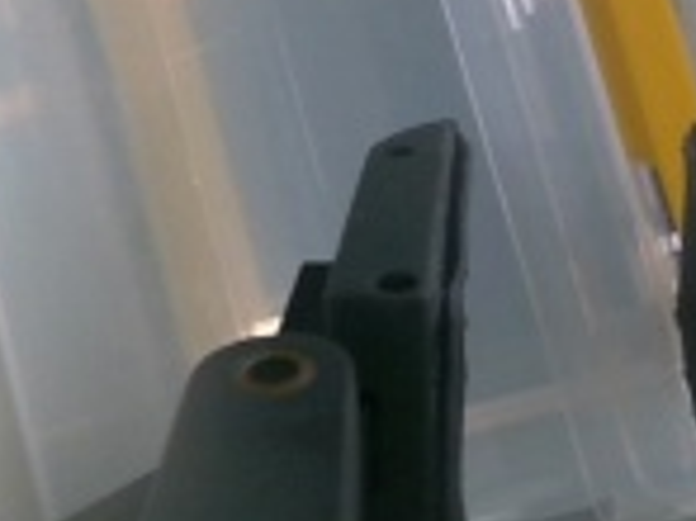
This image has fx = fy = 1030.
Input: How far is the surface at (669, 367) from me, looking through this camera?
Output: Close to 3.5in.
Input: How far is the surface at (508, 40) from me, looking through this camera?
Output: Close to 4.1in.
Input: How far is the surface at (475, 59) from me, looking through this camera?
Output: Close to 4.1in.
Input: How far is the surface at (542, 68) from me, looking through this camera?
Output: Close to 4.0in.
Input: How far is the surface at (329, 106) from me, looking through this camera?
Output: Close to 8.1in.
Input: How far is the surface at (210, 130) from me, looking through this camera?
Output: Close to 8.2in.
